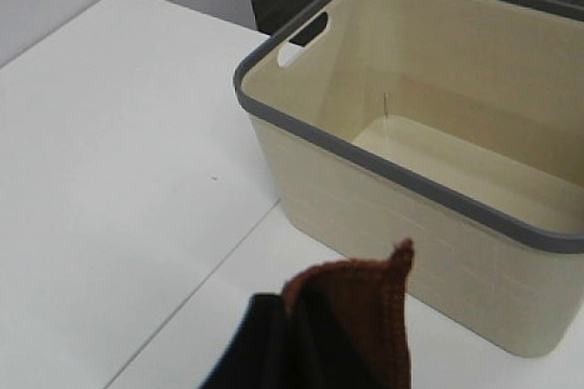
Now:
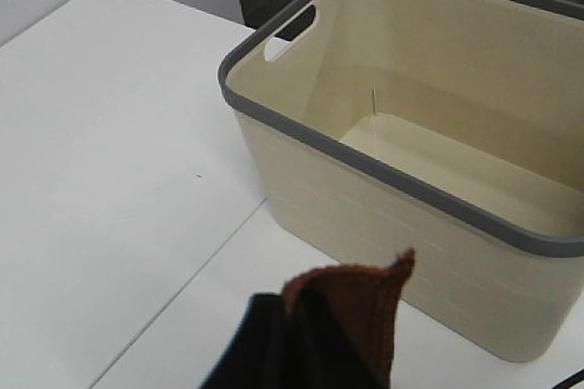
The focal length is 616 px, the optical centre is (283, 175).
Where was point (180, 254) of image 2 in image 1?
[197, 255]
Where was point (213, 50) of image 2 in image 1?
[227, 57]
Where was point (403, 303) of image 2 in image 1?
[415, 301]
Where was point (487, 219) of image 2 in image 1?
[494, 216]
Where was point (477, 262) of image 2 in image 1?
[486, 258]
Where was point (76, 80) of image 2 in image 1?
[95, 87]
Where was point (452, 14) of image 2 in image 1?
[460, 18]
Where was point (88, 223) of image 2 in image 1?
[107, 225]
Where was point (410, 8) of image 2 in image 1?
[420, 12]
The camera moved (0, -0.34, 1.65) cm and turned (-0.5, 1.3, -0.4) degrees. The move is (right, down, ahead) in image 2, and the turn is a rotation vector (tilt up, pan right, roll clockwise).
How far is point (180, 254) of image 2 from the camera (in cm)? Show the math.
In image 1: (197, 255)
Lens distortion: small
Corrected for the turn = (197, 255) rotated by (0.5, -1.3, 0.4) degrees = (182, 249)
Disparity in y = 249 - 254 = -5 px, too small to triangulate
Depth ~ 69.6 cm
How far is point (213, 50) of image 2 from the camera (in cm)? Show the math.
In image 1: (227, 57)
Lens distortion: small
Corrected for the turn = (227, 57) rotated by (0.5, -1.3, 0.4) degrees = (214, 51)
Disparity in x = 214 - 213 = 1 px, too small to triangulate
Depth ~ 93.8 cm
